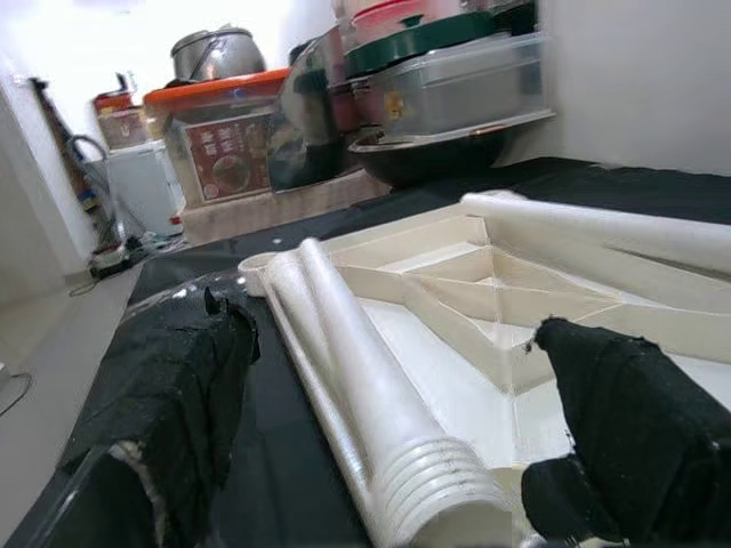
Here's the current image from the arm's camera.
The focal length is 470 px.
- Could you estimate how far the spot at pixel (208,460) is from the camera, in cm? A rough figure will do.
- It's roughly 8 centimeters from the lens.
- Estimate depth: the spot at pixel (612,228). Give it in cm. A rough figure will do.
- 42 centimeters or so.
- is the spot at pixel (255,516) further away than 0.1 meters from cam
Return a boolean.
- true
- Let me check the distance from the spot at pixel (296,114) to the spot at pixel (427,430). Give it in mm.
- The distance is about 1086 millimeters.
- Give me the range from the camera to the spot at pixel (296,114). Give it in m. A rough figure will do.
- I'd estimate 1.16 meters.
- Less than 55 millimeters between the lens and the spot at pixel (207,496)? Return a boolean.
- false
